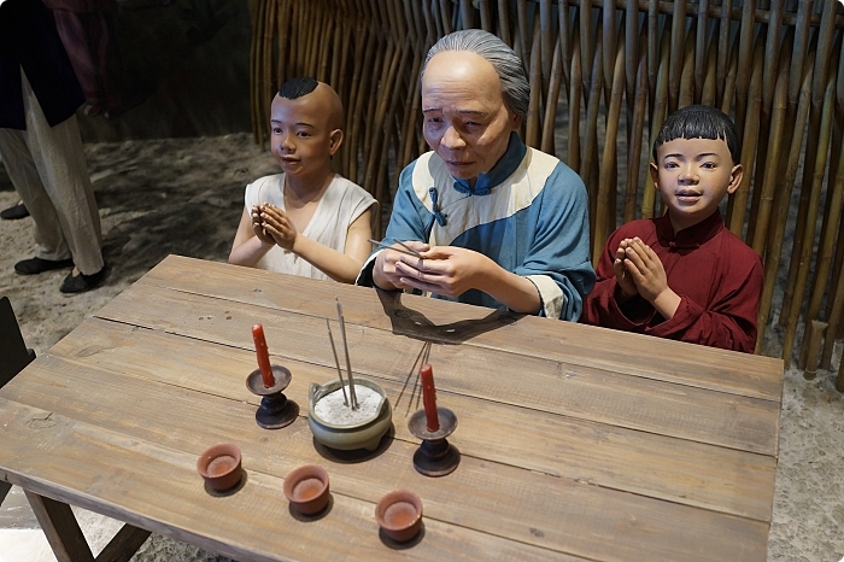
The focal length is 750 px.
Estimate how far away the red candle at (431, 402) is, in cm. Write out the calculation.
Opposite edges: (426, 363), (432, 432)
Actual span ≈ 12.4 cm
Span in the image = √((432 - 426)² + (432 - 363)²) = 69 px
Depth = focal length · actual span / span in the image = 750 · 12.4 / 69 = 134.8 cm
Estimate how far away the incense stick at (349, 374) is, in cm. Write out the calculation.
Opposite edges: (336, 300), (355, 409)
Actual span ≈ 21.4 cm
Span in the image = √((355 - 336)² + (409 - 300)²) = 111 px
Depth = focal length · actual span / span in the image = 750 · 21.4 / 111 = 144.6 cm
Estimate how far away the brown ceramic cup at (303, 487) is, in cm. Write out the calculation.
Opposite edges: (306, 464), (306, 516)
Actual span ≈ 9.1 cm
Span in the image = 516 - 464 = 52 px
Depth = focal length · actual span / span in the image = 750 · 9.1 / 52 = 131.2 cm
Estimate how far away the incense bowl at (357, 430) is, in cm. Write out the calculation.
Opposite edges: (307, 414), (392, 414)
Actual span ≈ 15.7 cm
Span in the image = 392 - 307 = 85 px
Depth = focal length · actual span / span in the image = 750 · 15.7 / 85 = 138.5 cm
